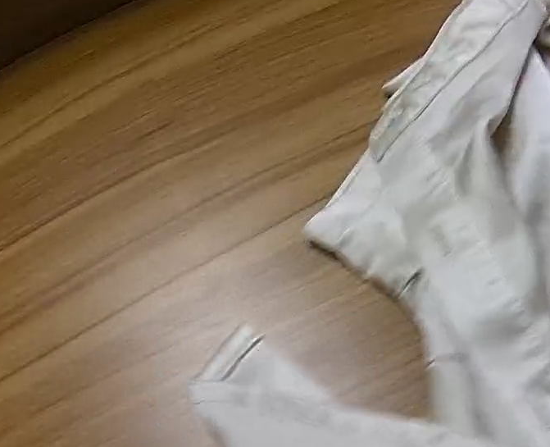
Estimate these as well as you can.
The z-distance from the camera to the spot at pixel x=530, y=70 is 299 mm.
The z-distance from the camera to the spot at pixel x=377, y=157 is 287 mm.
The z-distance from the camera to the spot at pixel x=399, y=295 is 244 mm.
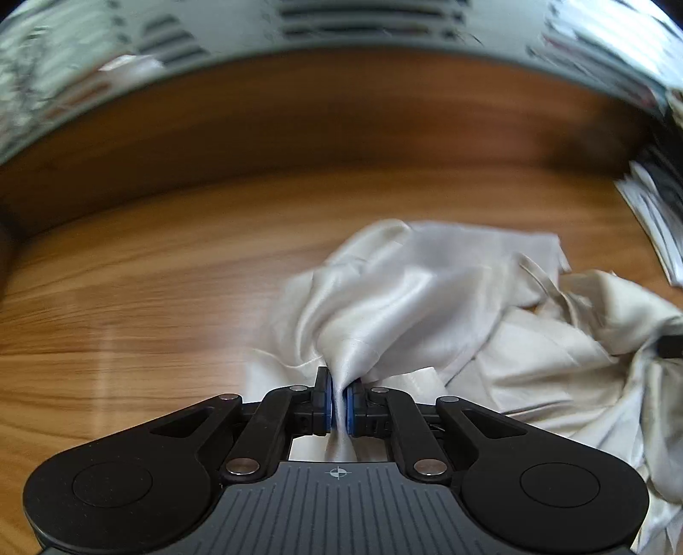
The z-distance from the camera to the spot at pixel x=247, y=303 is 201 mm.
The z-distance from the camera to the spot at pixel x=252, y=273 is 213 mm.
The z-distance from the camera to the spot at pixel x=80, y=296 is 207 mm.
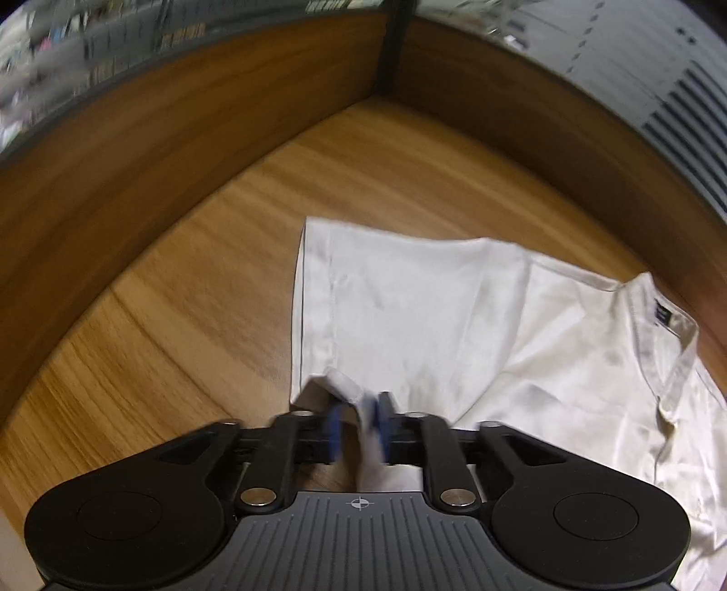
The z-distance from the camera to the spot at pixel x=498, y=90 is 265 mm.
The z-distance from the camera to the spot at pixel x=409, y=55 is 277 mm.
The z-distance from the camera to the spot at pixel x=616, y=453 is 172 mm.
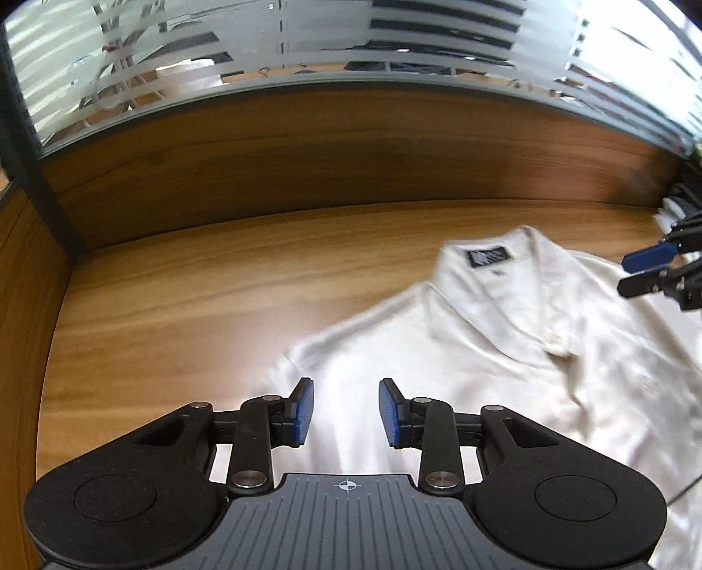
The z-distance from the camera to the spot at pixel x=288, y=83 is 189 mm.
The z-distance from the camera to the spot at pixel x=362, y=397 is 192 mm.
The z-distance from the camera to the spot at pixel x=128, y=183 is 213 mm.
